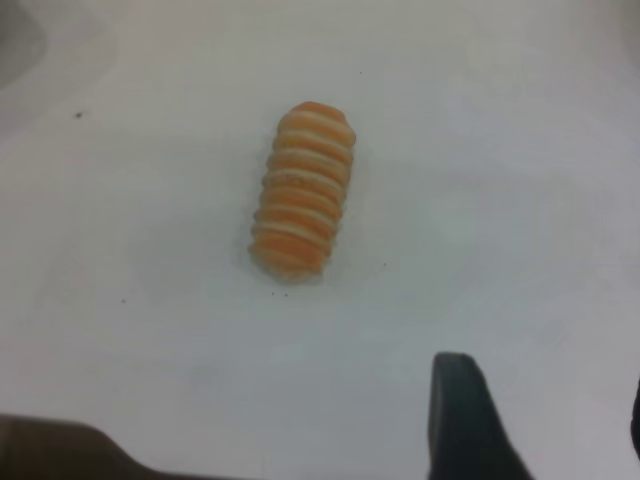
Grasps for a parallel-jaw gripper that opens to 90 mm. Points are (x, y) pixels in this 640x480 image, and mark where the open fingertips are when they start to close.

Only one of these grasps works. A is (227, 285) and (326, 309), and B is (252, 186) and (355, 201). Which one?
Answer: B

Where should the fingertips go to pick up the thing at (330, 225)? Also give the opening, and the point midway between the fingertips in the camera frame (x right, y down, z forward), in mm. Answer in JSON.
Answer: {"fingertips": [[250, 183], [357, 203]], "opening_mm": 84, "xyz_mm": [-8, -40, 470]}

